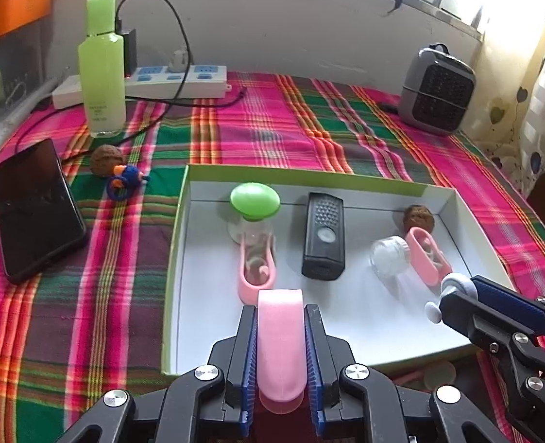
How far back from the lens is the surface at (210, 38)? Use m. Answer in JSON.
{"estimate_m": 0.478}
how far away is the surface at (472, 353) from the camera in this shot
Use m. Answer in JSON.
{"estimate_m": 0.164}
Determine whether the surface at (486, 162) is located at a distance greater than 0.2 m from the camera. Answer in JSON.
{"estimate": true}
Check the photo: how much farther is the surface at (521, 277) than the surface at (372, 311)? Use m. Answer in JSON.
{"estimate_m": 0.047}
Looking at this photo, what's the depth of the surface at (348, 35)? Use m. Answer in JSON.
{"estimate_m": 0.513}
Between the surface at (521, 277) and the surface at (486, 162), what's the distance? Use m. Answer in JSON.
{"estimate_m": 0.266}
